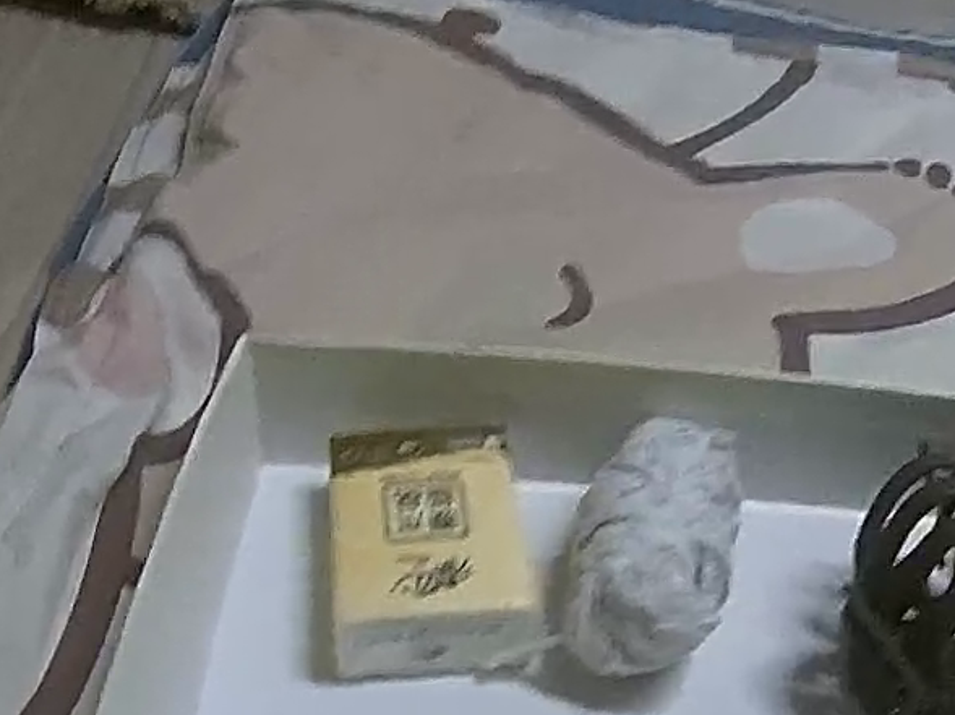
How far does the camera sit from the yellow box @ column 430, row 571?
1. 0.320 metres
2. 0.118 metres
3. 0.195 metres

1

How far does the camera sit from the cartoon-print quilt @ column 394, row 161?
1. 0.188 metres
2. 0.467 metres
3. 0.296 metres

2

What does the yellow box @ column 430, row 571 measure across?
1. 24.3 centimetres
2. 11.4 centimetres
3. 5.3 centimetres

3

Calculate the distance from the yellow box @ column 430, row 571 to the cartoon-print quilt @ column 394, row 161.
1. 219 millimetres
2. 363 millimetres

1

